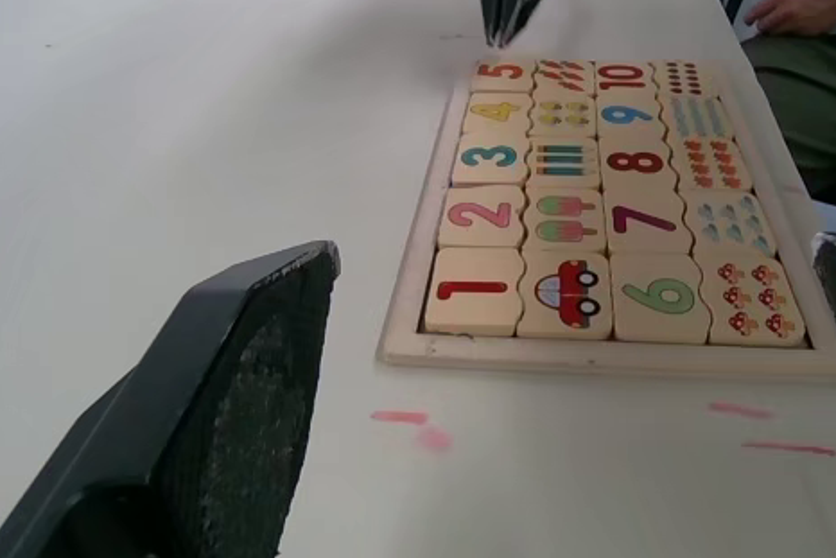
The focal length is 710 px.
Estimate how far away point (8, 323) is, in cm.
20.9
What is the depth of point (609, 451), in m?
0.177
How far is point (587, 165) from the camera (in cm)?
27.5
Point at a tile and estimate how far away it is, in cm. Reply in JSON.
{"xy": [566, 286], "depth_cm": 22.1}
